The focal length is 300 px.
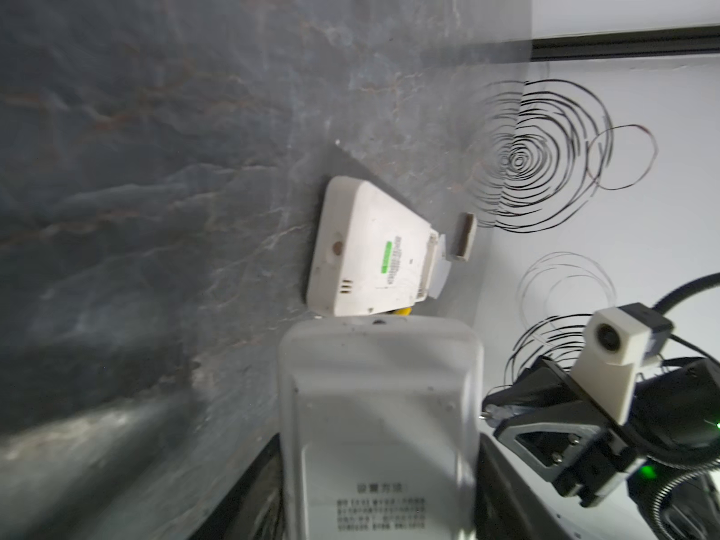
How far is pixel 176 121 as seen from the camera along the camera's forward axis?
2.92 inches

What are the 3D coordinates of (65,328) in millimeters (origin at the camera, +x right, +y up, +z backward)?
(-59, -11, -65)

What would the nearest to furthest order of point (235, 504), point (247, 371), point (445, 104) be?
point (235, 504), point (247, 371), point (445, 104)

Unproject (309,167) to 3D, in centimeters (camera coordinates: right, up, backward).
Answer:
(-1.9, 3.6, -11.6)

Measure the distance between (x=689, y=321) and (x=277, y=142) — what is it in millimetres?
812

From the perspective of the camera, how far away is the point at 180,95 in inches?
2.90

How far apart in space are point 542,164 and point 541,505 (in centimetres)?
75.0

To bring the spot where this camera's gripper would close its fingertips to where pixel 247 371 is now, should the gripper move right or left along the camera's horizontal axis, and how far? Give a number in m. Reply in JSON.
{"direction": "left", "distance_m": 0.045}

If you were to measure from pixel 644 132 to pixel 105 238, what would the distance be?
83.3 cm

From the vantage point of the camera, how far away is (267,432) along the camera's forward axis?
0.125 m

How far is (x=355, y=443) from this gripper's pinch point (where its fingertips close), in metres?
0.022

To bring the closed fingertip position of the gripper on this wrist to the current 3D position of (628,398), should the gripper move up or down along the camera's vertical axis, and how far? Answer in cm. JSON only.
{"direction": "down", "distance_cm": 3.9}

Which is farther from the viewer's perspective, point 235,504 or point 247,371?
point 247,371

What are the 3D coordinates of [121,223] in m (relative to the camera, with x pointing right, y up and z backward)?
(-0.051, 0.009, -0.069)

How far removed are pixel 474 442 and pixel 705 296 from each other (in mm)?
775

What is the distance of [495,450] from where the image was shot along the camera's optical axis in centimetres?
8.0

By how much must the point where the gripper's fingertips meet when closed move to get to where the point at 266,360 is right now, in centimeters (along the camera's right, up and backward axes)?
(-4.1, 2.0, -2.4)

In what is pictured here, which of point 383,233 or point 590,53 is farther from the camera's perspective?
point 590,53

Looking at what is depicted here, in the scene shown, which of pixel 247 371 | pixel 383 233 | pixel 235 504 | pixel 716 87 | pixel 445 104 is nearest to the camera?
pixel 235 504

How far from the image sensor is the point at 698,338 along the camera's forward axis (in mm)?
534

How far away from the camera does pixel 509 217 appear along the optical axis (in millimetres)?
691

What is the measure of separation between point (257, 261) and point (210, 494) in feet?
0.251

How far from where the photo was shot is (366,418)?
0.074 meters

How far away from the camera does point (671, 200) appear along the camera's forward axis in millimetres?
548

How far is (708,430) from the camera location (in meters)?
0.212

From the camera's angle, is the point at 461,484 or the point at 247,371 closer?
the point at 461,484

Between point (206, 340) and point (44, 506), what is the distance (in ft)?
0.139
